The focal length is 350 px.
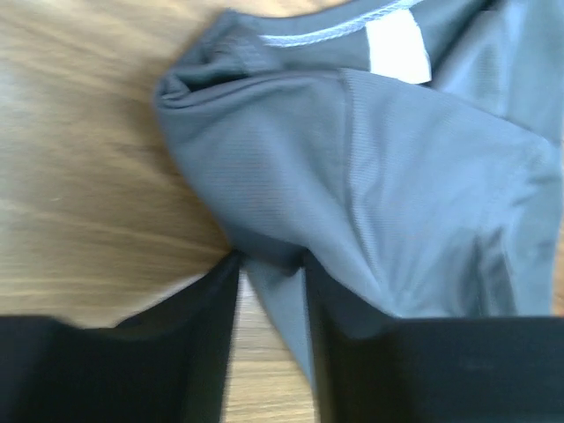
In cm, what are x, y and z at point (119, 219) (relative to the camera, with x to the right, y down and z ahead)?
(-6.0, 0.2, 12.4)

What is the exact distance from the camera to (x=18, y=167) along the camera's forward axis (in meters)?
0.10

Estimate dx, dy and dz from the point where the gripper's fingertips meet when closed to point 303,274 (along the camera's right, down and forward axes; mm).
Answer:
(16, 9, 15)

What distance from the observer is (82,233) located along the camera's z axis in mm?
119

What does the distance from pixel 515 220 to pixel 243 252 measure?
0.21 m

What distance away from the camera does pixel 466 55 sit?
0.546 ft

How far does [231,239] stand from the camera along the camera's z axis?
14.4 centimetres

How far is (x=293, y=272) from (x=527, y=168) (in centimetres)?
18.4

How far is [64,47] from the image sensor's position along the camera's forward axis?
9.9 cm

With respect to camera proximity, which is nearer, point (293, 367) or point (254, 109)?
point (254, 109)

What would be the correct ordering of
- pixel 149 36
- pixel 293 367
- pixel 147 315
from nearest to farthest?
pixel 147 315, pixel 149 36, pixel 293 367

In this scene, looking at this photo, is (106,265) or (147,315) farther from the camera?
(106,265)

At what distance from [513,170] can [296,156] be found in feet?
0.55

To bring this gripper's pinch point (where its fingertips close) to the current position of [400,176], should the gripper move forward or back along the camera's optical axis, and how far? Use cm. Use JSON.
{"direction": "forward", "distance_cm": 3.0}

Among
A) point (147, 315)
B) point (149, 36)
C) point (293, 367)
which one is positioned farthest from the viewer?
point (293, 367)

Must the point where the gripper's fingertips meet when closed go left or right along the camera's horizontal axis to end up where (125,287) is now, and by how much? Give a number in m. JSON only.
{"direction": "left", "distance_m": 0.056}

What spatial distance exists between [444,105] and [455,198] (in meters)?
0.06

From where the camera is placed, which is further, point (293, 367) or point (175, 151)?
point (293, 367)

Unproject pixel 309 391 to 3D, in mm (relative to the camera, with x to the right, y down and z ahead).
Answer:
(16, 109, 212)

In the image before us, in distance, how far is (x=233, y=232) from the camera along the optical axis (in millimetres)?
142

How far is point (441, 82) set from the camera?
0.549ft

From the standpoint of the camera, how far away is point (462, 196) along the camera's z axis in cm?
21.0

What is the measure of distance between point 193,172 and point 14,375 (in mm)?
97

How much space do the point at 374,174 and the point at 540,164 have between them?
147 millimetres

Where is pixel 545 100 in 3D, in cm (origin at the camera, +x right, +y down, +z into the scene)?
(16.2, -7.2, 21.2)

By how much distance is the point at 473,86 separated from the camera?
0.587ft

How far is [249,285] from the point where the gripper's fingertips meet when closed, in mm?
22
